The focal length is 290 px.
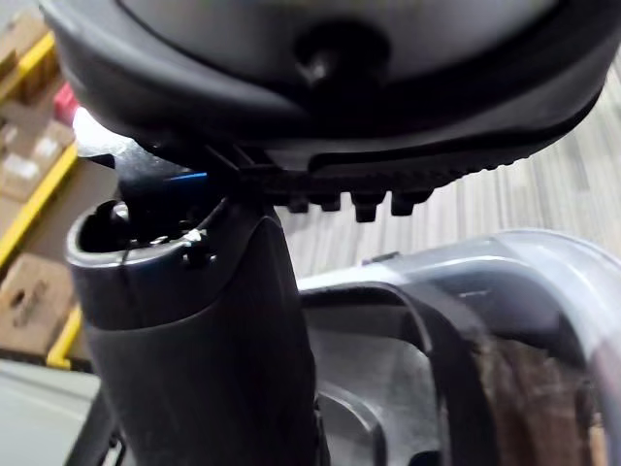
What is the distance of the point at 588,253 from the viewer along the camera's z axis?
133mm

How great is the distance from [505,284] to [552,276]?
2.0 centimetres

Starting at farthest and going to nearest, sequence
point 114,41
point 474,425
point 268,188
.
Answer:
point 474,425, point 268,188, point 114,41

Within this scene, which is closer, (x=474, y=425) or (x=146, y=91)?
(x=146, y=91)

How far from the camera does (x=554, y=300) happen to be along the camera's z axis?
0.448ft

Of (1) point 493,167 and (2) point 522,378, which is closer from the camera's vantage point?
(1) point 493,167

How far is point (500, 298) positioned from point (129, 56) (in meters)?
0.17

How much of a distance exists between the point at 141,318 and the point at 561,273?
0.537ft

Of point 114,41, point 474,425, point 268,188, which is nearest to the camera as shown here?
point 114,41

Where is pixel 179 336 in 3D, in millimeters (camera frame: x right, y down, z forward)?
(-23, 17, 50)

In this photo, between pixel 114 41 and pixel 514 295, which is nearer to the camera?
pixel 114 41

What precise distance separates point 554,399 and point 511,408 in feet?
0.06

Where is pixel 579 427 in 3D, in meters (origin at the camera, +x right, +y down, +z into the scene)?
(0.111, 0.080, 0.120)

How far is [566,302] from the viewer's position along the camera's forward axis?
0.12m

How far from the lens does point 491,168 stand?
0.07m

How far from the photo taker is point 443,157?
2.42 inches

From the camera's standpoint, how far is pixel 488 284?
151mm

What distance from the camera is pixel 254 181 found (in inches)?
2.45

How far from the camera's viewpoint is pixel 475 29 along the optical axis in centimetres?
3.9

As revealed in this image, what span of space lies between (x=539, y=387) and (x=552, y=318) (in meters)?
0.03

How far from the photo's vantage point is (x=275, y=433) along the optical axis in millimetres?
63

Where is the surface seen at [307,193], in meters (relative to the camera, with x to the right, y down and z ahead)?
(-0.002, -0.010, 0.070)

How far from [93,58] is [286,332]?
59 mm
